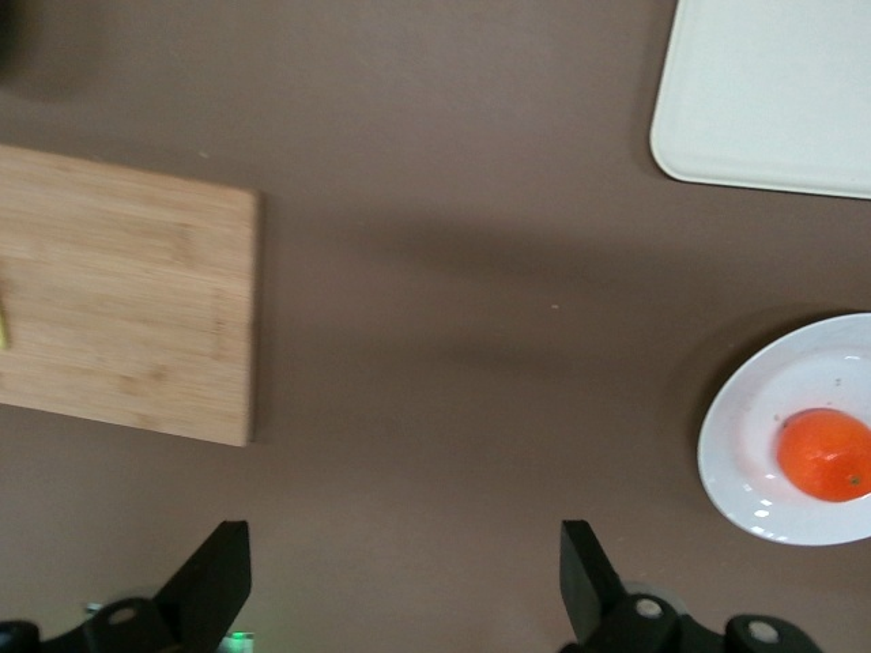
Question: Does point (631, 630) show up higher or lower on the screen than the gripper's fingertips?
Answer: lower

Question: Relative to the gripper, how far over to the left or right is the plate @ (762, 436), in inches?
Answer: 11.7 in right

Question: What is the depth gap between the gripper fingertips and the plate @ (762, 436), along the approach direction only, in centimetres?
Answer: 29.8 cm

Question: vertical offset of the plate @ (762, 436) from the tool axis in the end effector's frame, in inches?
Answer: 2.2 in down

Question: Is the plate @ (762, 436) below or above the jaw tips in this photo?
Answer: above

